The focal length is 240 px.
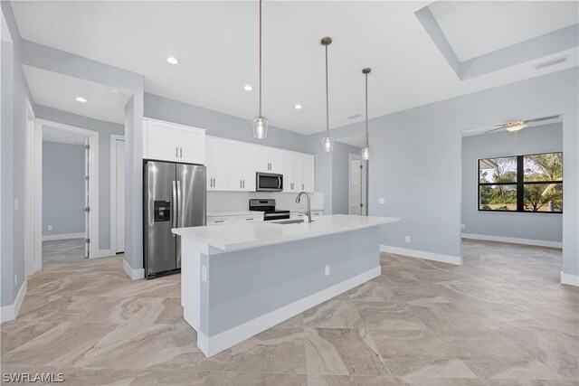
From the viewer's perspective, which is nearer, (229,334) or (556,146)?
(229,334)

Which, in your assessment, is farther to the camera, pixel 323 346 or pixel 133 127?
pixel 133 127

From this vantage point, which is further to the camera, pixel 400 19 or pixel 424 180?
pixel 424 180

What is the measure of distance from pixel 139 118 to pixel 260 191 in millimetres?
2649

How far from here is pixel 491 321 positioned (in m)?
2.34

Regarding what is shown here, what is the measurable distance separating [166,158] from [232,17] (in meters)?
2.28

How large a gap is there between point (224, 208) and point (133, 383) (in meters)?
3.73

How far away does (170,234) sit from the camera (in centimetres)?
363

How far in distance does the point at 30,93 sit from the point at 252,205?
3.93m

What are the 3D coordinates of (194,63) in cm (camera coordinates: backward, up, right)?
(-319, 169, -125)

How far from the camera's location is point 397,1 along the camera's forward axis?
6.99 ft

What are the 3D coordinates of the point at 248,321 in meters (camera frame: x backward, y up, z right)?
(-2.08, -1.10, -0.35)

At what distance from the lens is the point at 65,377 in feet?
5.31

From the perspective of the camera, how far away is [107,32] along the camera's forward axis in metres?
2.58

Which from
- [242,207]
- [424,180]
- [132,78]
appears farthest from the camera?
[242,207]

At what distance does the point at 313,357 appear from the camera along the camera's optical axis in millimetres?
1832

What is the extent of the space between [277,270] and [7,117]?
295 cm

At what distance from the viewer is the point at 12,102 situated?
2.34 meters

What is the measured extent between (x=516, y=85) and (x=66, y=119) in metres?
7.44

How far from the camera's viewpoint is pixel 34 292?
296 cm

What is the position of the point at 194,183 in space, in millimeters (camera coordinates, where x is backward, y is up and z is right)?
(-3857, 158, -1497)

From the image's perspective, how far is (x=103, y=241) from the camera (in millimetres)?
4855

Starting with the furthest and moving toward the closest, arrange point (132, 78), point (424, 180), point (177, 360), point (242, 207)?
point (242, 207), point (424, 180), point (132, 78), point (177, 360)
